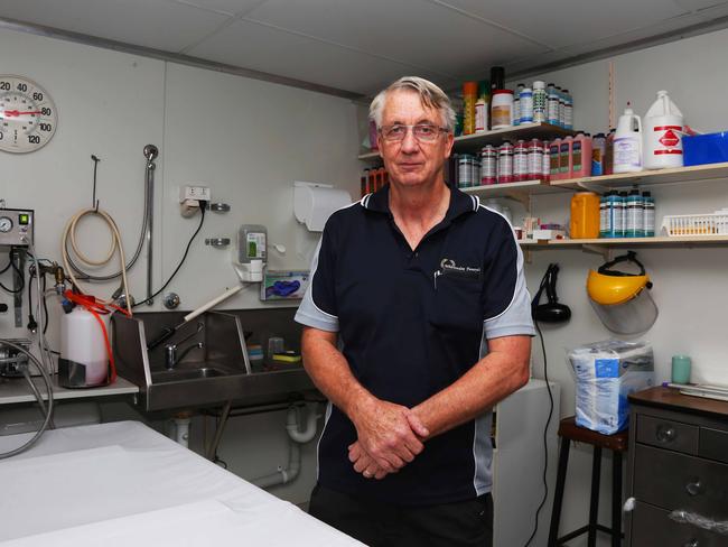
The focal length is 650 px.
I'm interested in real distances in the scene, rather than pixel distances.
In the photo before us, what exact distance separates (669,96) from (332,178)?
5.58 feet

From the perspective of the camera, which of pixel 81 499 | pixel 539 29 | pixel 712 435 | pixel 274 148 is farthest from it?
pixel 274 148

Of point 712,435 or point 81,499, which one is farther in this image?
point 712,435

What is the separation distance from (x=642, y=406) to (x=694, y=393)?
0.76 ft

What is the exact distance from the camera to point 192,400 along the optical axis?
2.52 m

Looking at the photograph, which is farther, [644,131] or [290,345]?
[290,345]

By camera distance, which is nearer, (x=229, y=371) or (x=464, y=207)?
(x=464, y=207)

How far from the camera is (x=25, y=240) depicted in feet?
7.76

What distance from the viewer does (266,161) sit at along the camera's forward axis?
329 cm

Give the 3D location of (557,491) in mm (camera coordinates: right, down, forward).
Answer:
(786, 887, 2631)

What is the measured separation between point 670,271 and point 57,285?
2451mm

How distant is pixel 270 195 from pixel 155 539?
2.26m

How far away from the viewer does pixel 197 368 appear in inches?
117

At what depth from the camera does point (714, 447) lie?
2170 mm

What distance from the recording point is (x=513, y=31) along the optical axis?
2617 mm

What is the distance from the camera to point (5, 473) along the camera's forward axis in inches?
63.9

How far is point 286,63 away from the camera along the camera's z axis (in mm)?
3070

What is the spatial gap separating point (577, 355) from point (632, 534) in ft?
2.21

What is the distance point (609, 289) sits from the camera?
2631 mm

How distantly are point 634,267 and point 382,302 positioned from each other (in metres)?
1.66

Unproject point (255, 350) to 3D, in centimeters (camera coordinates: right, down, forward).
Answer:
(-53, 38, 319)

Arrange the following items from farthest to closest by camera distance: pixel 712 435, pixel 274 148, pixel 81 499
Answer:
pixel 274 148 > pixel 712 435 > pixel 81 499

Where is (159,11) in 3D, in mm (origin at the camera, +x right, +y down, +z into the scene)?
(-772, -988, 2441)
